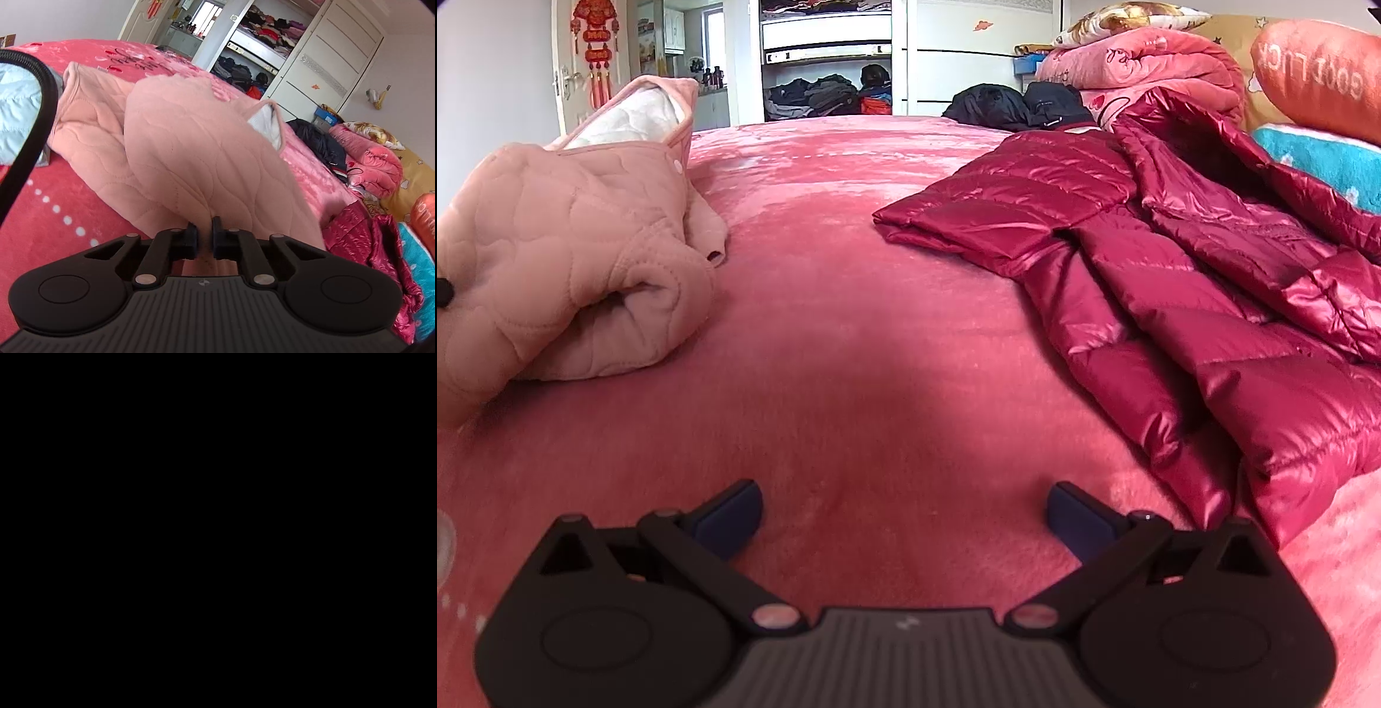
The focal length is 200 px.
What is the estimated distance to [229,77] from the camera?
243.7 cm

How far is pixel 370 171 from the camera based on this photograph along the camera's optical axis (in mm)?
999

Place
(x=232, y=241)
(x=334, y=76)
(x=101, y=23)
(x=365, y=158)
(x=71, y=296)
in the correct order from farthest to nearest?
1. (x=334, y=76)
2. (x=101, y=23)
3. (x=365, y=158)
4. (x=232, y=241)
5. (x=71, y=296)

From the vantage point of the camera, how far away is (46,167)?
16.3 cm

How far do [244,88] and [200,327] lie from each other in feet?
8.960

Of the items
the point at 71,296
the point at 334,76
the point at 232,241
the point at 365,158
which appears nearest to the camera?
the point at 71,296

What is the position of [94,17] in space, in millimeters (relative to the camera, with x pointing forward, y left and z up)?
(1312, 1097, 1516)

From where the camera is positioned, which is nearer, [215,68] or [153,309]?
[153,309]

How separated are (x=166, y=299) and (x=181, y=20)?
3.763m

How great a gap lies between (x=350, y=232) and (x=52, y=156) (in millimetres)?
542

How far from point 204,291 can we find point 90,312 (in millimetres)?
35

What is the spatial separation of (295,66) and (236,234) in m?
2.585

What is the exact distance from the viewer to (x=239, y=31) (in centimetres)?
203.4

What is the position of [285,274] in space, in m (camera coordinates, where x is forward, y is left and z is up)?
(0.068, -0.032, -0.042)

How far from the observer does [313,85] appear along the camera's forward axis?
2.103m

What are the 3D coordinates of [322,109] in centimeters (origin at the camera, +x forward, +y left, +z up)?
(210.1, -142.8, 75.0)

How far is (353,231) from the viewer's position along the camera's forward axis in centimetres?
34.8

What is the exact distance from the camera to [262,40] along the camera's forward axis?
2.094 meters

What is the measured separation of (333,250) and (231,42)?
8.339 feet

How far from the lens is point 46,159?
161 millimetres

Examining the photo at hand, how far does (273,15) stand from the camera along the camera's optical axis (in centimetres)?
199.7

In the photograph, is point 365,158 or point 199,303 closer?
point 199,303

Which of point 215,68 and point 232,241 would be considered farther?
point 215,68
